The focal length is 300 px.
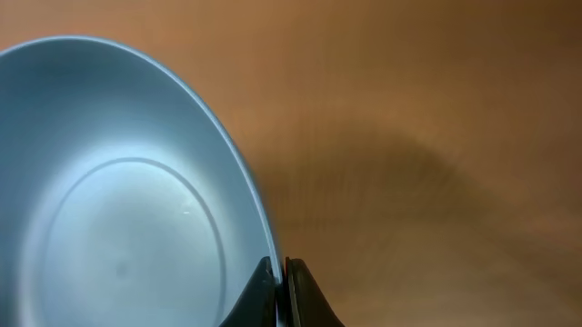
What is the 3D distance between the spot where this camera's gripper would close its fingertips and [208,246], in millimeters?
51

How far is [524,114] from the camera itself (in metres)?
0.24

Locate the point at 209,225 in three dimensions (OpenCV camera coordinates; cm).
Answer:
(-3.5, 2.8, 13.3)

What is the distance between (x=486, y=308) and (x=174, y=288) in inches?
8.07

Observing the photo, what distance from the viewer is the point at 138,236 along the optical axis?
0.14 meters

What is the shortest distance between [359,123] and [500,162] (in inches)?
4.47

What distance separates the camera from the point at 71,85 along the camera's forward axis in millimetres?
133

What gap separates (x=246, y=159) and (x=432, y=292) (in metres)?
0.18

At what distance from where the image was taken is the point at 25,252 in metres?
0.15

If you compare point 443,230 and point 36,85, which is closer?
point 36,85

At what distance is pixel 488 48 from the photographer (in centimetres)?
26.1

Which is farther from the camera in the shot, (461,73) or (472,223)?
(461,73)

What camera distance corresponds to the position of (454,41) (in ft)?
0.88

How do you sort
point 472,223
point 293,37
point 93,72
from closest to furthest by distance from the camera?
point 93,72 → point 472,223 → point 293,37

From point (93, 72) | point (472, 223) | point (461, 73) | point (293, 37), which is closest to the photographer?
point (93, 72)

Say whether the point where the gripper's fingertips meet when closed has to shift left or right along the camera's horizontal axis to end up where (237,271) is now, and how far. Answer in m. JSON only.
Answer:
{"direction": "left", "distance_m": 0.022}

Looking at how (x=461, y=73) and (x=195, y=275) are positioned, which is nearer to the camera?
(x=195, y=275)

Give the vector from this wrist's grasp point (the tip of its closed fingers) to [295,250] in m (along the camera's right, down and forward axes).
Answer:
(0.005, 0.034, 0.137)

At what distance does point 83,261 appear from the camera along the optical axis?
0.466 ft

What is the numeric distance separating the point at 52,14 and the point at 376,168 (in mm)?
420

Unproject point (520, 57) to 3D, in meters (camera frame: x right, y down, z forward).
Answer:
(0.202, -0.091, 0.253)

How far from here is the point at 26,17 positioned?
0.36 metres

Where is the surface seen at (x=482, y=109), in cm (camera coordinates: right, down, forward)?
(16.2, -4.4, 24.4)

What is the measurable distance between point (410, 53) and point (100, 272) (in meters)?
0.29

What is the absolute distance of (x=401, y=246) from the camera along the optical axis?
0.726 ft

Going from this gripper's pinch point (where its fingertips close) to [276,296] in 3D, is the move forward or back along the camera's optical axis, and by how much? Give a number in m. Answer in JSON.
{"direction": "back", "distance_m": 0.024}

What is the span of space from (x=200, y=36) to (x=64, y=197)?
0.23 meters
